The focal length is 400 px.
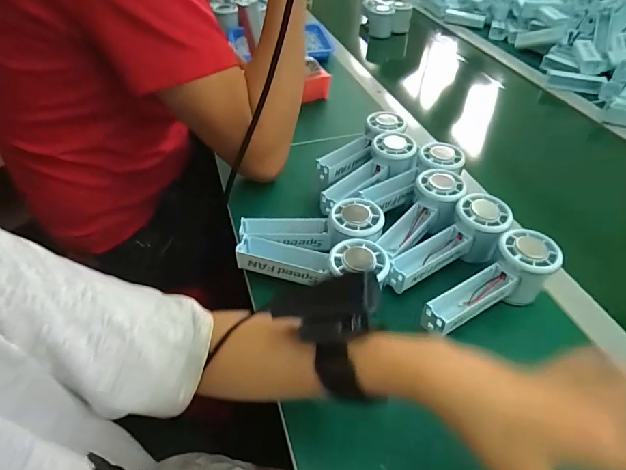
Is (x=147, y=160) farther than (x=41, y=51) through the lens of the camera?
Yes

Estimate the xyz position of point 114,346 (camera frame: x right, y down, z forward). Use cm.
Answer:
(-12.3, 6.9, 25.2)

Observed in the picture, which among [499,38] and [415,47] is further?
[415,47]

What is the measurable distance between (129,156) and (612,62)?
2.902ft

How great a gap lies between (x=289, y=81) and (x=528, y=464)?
16.25 inches

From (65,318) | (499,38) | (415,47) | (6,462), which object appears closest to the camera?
(6,462)

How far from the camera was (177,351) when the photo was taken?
0.951ft

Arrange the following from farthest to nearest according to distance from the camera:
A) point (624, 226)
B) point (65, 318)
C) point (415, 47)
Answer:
point (415, 47) → point (624, 226) → point (65, 318)

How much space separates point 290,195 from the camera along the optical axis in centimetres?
60.9

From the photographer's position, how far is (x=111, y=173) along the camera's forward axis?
57.2 centimetres

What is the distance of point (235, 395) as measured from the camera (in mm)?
313

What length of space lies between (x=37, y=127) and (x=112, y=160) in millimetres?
91

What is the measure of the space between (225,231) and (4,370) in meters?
0.477

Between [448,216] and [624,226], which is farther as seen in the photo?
[624,226]

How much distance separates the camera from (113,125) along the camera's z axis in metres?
0.539

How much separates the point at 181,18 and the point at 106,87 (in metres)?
0.156

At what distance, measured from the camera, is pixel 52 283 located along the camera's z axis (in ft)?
0.746

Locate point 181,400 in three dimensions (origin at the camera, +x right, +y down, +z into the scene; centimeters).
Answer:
(-9.6, 12.2, 29.9)

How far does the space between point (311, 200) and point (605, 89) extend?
0.619 meters

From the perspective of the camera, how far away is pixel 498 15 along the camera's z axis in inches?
39.38

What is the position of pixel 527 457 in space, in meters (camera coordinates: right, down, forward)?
(0.112, 0.116, 0.209)

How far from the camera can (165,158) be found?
2.003 feet

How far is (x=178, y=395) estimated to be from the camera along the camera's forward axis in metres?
0.293
